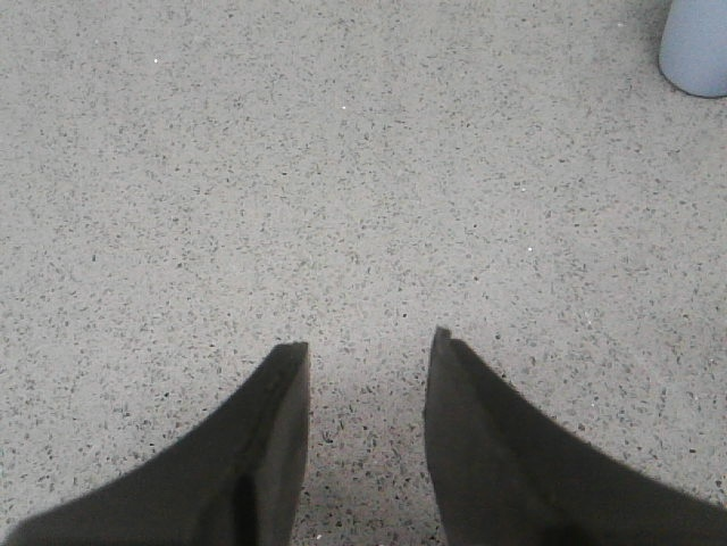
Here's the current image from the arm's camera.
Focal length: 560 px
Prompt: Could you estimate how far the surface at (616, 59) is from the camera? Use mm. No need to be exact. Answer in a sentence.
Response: The surface at (616, 59) has a depth from the camera of 363 mm.

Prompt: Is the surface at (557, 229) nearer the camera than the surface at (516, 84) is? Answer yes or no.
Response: yes

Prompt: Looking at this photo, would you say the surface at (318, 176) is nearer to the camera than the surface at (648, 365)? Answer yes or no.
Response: no

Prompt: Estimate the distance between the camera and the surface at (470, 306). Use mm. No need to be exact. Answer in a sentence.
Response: The surface at (470, 306) is at a depth of 288 mm.

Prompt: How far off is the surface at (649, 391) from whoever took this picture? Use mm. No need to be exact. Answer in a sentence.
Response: Seen from the camera, the surface at (649, 391) lies at a depth of 266 mm.

